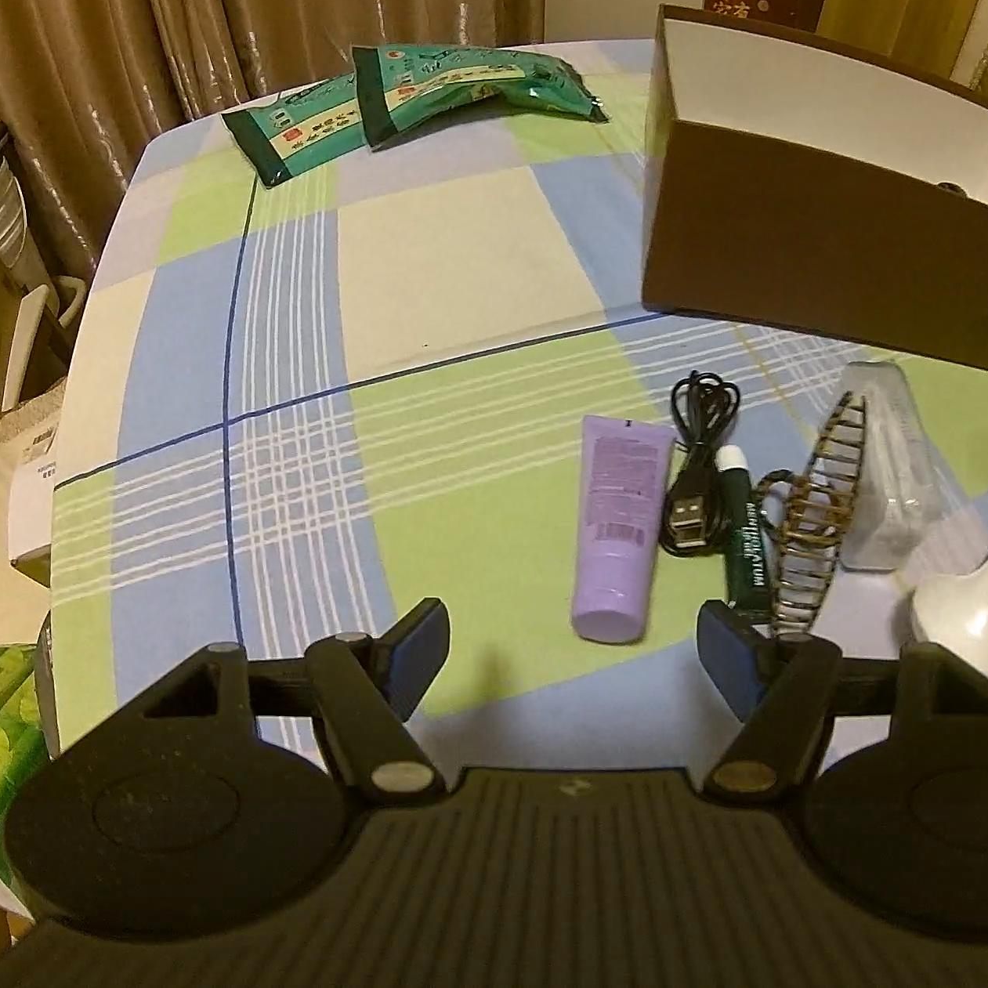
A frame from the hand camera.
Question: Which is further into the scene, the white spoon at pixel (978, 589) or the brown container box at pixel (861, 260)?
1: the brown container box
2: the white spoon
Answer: 1

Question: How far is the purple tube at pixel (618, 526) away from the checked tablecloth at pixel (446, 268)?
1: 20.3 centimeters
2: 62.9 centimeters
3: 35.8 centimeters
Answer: 1

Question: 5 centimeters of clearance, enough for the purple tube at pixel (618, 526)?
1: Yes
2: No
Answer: 1

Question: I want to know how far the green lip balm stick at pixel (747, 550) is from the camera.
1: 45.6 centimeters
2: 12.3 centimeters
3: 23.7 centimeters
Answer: 3

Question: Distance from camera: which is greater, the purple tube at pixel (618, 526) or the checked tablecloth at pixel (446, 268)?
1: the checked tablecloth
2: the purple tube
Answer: 1

